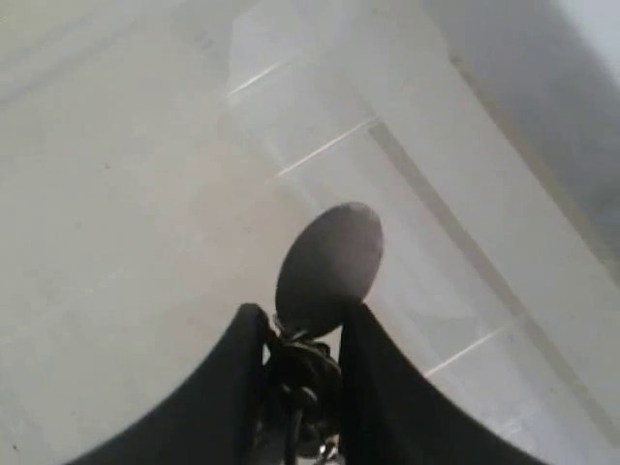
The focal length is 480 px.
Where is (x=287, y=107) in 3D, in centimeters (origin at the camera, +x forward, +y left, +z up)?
(28.8, 1.3, 6.4)

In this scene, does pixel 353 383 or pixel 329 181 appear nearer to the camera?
pixel 353 383

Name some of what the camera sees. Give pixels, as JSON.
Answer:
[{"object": "keys", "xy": [308, 366]}, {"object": "round dark tag", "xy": [329, 264]}]

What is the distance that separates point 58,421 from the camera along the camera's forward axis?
0.245 metres

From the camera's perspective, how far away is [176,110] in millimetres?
277

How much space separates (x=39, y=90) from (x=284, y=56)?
0.139 metres

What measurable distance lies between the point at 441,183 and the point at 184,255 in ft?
0.524

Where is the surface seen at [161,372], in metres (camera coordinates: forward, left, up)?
(0.258, 0.079, -0.086)

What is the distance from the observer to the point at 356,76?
0.298 metres

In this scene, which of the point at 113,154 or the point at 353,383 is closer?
the point at 353,383

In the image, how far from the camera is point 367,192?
28.8cm

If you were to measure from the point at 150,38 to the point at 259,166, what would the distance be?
0.317 feet

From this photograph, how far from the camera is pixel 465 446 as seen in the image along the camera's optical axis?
0.211 feet

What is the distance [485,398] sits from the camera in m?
0.288

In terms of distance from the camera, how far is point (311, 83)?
293 millimetres

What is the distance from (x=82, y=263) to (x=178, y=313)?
0.188 feet

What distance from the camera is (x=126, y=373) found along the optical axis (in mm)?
255

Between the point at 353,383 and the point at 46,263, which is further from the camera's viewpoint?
the point at 46,263
